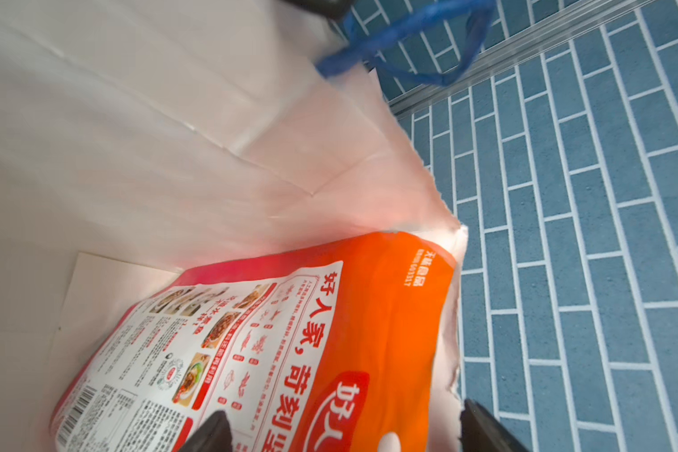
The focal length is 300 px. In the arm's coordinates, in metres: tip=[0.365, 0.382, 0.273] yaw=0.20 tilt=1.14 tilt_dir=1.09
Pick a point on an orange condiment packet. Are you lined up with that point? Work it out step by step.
Orange condiment packet: pixel (324, 341)
Spot straight below the gripper: (341, 419)
Gap right in the image ≈ 0.005 m, ignoring height (the point only appears left of the landing spot because of the viewpoint)
Gap up in the image ≈ 0.023 m
Image right, in the arm's axes = (cos(yaw), sin(yaw)) = (cos(0.20), sin(0.20)) = (0.980, 0.199)
Image up, in the arm's axes = (-sin(yaw), cos(yaw)) = (-0.199, 0.980)
Move = gap right × image right + gap up × image up = 0.005 × (0.980, 0.199) + 0.023 × (-0.199, 0.980) = (0.000, 0.024) m
New position = tip + move = (0.365, 0.382) + (0.000, 0.024) = (0.365, 0.406) m
Distance to move = √(0.000² + 0.024²) = 0.024 m
Lined up (within 0.02 m)? 0.024 ≥ 0.02, so no
